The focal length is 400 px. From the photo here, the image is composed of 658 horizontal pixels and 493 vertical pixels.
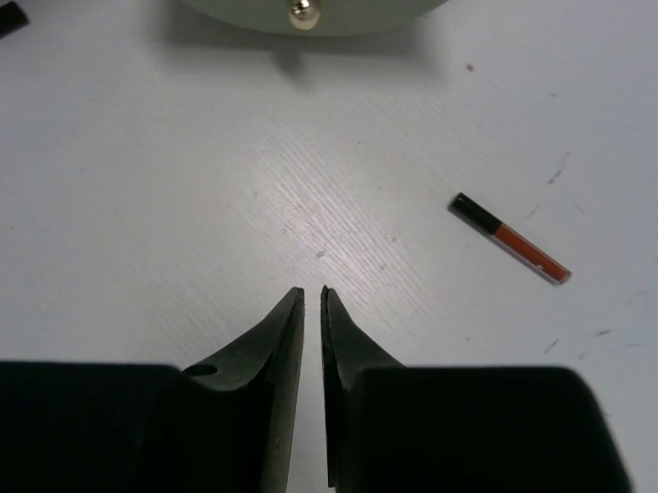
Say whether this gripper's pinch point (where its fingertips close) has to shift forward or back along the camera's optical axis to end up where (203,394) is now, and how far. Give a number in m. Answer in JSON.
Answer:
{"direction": "back", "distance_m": 0.107}

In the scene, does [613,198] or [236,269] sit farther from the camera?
[613,198]

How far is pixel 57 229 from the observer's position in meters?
0.284

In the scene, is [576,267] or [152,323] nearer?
[152,323]

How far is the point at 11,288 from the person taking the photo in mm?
277

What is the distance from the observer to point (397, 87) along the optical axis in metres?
0.319

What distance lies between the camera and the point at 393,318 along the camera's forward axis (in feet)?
0.966

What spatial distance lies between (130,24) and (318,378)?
0.305 m

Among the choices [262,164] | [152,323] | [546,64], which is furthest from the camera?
[546,64]

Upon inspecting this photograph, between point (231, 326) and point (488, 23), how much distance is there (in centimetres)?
32.0

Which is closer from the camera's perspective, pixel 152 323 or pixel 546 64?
pixel 152 323

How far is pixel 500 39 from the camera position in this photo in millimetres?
331

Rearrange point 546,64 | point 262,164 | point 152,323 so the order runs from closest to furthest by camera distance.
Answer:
1. point 152,323
2. point 262,164
3. point 546,64

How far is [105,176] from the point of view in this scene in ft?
0.958

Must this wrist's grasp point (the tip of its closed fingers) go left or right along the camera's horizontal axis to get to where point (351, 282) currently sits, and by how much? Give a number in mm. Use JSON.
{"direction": "right", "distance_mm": 22}

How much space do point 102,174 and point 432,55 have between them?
272 mm

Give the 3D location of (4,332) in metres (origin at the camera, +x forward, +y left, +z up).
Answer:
(0.273, 0.223, -0.055)

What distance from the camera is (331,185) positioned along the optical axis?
304 mm

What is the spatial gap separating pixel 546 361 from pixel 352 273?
160 mm

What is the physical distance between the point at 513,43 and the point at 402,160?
0.143 metres

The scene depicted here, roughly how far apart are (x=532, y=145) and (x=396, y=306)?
0.562 feet

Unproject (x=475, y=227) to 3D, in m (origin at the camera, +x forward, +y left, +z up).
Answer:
(0.308, -0.112, 0.019)

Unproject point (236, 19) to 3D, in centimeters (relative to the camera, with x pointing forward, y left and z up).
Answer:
(27.7, 6.4, 16.3)

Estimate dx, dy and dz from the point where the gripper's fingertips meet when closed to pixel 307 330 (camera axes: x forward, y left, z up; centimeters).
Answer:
(13.9, 0.9, -3.9)

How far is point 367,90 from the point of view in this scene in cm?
31.6

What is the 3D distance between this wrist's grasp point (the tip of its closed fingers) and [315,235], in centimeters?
15.2

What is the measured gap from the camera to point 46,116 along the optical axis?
0.294m
